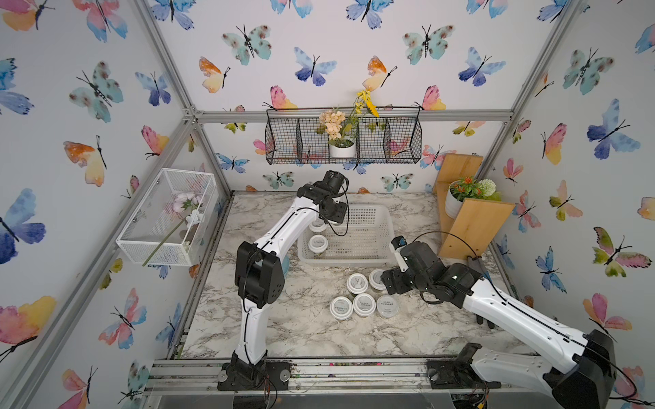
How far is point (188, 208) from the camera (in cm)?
76.7
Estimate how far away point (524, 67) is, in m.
0.850
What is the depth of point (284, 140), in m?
1.019
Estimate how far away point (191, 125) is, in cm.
94.4
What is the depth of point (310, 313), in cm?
87.7
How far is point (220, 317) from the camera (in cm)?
86.7
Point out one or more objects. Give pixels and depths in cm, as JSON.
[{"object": "yogurt cup", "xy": [356, 283], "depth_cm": 87.1}, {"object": "white pot beige flowers", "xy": [340, 127], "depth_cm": 83.8}, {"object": "yogurt cup without cap", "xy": [387, 306], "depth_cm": 83.8}, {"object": "white pot green plant", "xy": [458, 190], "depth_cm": 94.3}, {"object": "white wire mesh box", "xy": [175, 217], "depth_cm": 75.0}, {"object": "pink artificial flower stem", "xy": [188, 206], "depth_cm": 76.6}]
